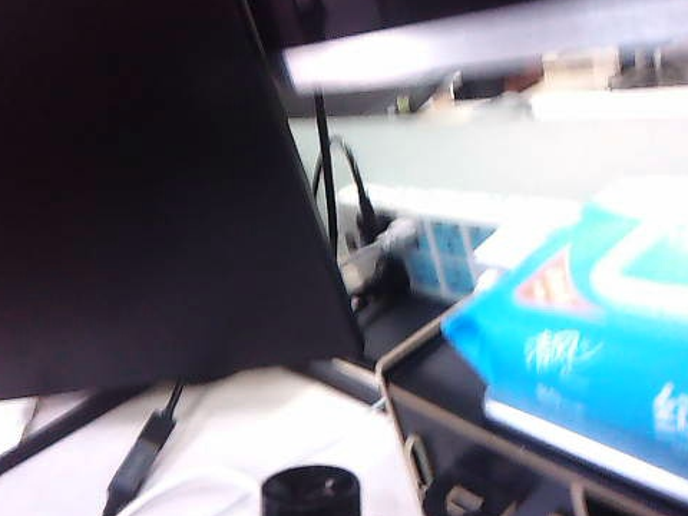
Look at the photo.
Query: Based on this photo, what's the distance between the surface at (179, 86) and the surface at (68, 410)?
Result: They're about 35.4 cm apart.
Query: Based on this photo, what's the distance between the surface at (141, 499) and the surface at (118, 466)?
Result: They're about 6.3 cm apart.
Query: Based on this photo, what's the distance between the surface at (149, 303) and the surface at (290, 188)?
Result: They're about 14.7 cm apart.
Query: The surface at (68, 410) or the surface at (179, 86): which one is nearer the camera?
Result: the surface at (179, 86)
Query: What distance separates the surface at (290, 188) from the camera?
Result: I'd say 40.0 cm.
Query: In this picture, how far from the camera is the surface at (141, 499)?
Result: Depth: 45.7 cm.
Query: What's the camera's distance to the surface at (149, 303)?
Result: 47.0 cm from the camera.
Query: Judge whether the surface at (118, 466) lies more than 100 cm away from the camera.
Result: no
